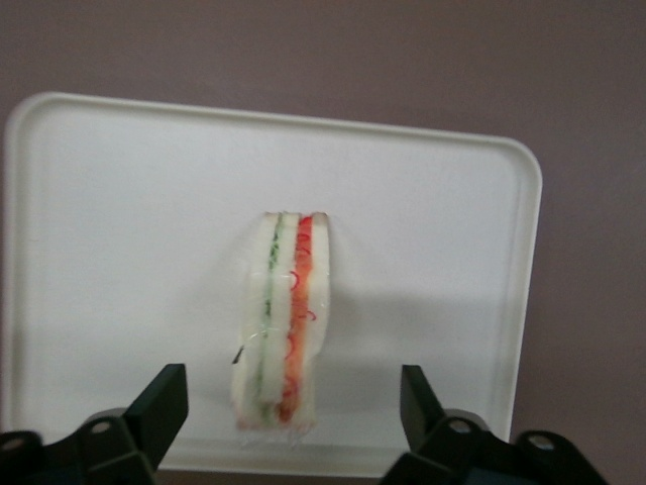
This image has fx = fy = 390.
Prompt: Tell me if the sandwich at [283, 313] is beyond 40 centimeters from the camera. Write 1 for yes and 0 for no.
Response: 0

Prompt: Give the depth of the spot at [162, 333] relative to the camera.
Response: about 28.3 centimeters

Prompt: camera to the tray at [121, 202] distance pls
Response: about 27.4 centimeters

Prompt: Quick one: depth of the spot at [463, 284]?
Response: about 29.0 centimeters

Prompt: Checking: how far is the tray at [121, 202] from the sandwich at [283, 313]?
Response: about 14.6 centimeters

Prompt: From the camera, how far is the spot at [268, 301]?
Response: about 22.6 centimeters

Prompt: Is the gap between the camera and the spot at [302, 379] smaller than 10 centimeters? Write 1 for yes and 0 for no.
Response: 0

Prompt: Using depth, how far is the spot at [626, 360] from the spot at [302, 379]?
Response: about 25.8 centimeters

